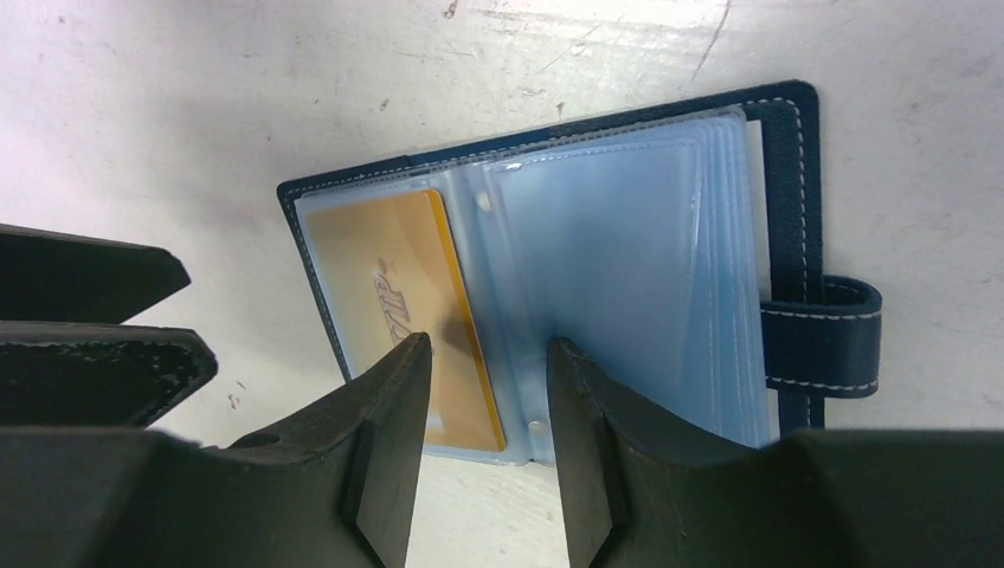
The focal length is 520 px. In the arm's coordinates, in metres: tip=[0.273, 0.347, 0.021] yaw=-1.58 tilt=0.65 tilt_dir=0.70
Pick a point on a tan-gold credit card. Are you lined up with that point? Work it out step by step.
Tan-gold credit card: at (379, 284)
Spot straight below the gripper: (495, 338)
Offset right in the picture ≈ -0.041 m
Offset up in the picture ≈ 0.011 m
Picture right, in the arm's axes = (cos(yaw), sin(yaw)) = (cos(-1.58), sin(-1.58)) = (-0.009, -1.000)
Picture up, in the arm's axes = (-sin(yaw), cos(yaw)) = (1.000, -0.009)
Move = offset right * picture right + offset up * picture up = -0.041 * (-0.009, -1.000) + 0.011 * (1.000, -0.009) = (0.011, 0.041) m
New position = tip + move = (0.273, 0.347) + (0.011, 0.041) = (0.284, 0.388) m
Length of the move = sqrt(0.011^2 + 0.041^2) = 0.042 m
Lined up (within 0.02 m)? 0.042 >= 0.02, so no
